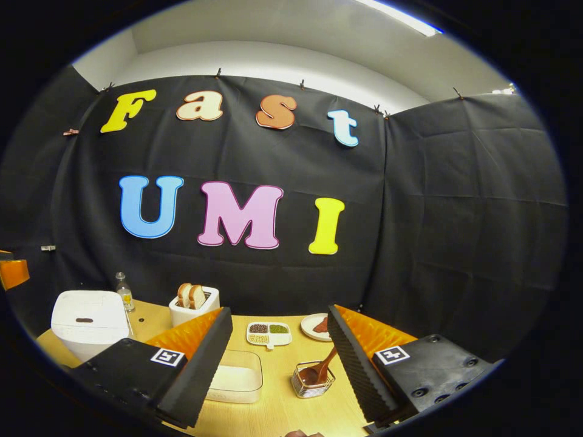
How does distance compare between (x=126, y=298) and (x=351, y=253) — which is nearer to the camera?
(x=126, y=298)

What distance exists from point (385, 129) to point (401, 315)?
1374 millimetres

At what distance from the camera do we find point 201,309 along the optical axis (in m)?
0.461

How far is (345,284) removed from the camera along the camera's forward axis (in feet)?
3.129

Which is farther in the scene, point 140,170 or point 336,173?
point 336,173

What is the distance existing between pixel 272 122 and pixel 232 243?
27.68 inches

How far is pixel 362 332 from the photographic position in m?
0.093

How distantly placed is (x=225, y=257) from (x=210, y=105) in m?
0.858

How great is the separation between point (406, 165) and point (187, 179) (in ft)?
3.872

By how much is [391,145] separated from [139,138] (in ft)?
4.873

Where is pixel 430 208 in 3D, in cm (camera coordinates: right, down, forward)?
(72.1, -6.4, 81.1)

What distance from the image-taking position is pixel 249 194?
0.815 meters

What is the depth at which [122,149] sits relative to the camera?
1.999 ft

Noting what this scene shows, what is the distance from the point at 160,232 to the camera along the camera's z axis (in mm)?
681

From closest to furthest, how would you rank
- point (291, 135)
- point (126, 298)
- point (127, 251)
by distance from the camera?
point (126, 298) < point (127, 251) < point (291, 135)

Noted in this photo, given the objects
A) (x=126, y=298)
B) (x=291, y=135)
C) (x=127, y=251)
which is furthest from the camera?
(x=291, y=135)

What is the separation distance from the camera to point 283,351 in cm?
48.4

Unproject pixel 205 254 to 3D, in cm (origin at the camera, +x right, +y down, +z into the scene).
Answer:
(-36.3, 17.4, 75.6)

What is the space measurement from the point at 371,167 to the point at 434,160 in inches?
15.87

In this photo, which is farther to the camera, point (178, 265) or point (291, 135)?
point (291, 135)

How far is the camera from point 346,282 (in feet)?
3.139

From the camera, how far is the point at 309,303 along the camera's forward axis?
886 millimetres

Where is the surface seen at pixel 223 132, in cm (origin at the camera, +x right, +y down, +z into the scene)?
(-30.8, -46.4, 78.9)
